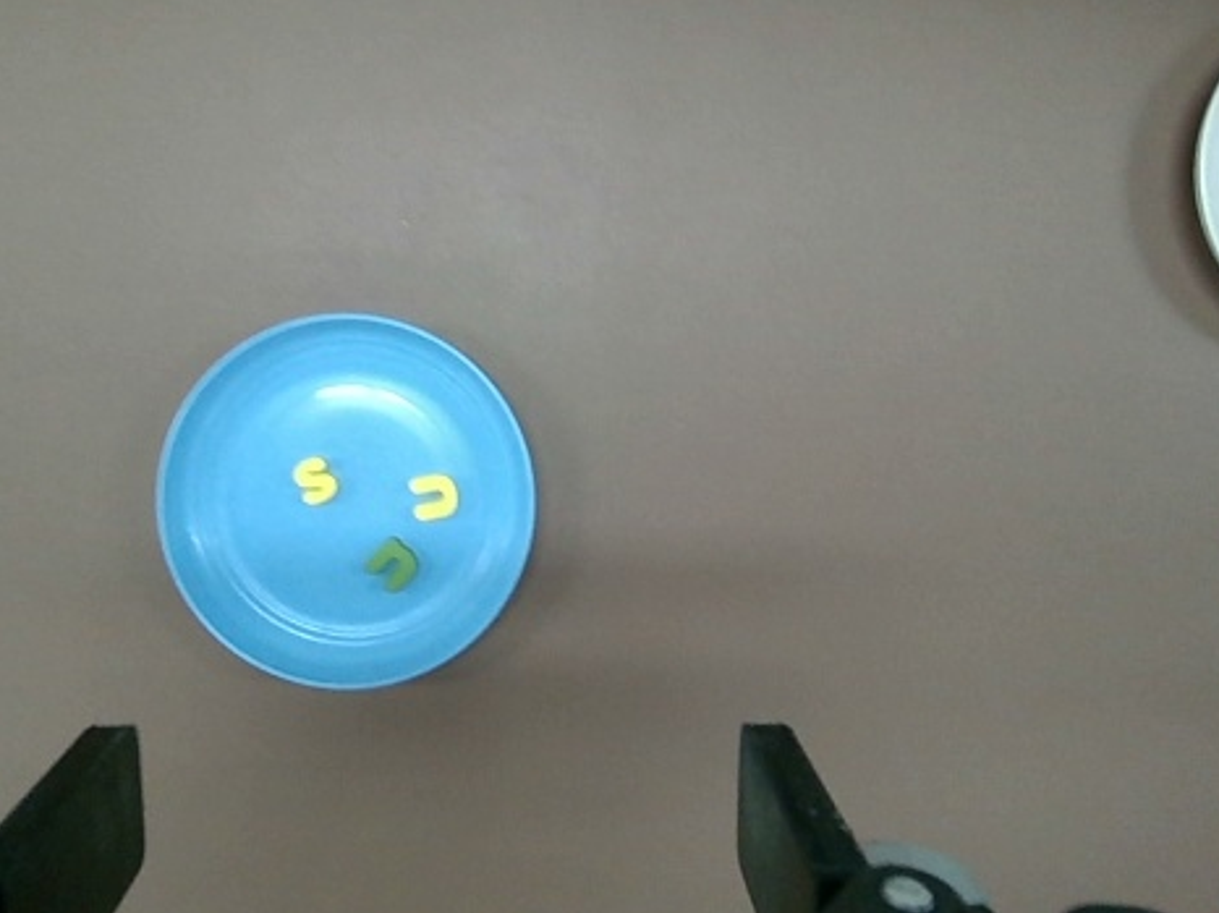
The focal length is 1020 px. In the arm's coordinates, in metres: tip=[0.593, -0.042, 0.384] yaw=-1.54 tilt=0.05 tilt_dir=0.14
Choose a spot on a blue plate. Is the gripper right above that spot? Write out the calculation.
Blue plate: pixel (244, 540)
Spot straight below the gripper: (494, 454)
Error right in the picture ~ -0.135 m
Error up in the picture ~ -0.044 m
Picture right, in the arm's axes = (cos(yaw), sin(yaw)) = (cos(-1.54), sin(-1.54)) = (0.031, -1.000)
Picture up, in the arm's axes = (-sin(yaw), cos(yaw)) = (1.000, 0.031)
Move = error right * picture right + error up * picture up = -0.135 * (0.031, -1.000) + (-0.044) * (1.000, 0.031) = (-0.048, 0.134) m
New position = tip + move = (0.593, -0.042) + (-0.048, 0.134) = (0.545, 0.092) m
Length of the move = sqrt((-0.048)**2 + 0.134**2) = 0.142 m
Lined up (within 0.02 m)? 0.142 >= 0.02, so no
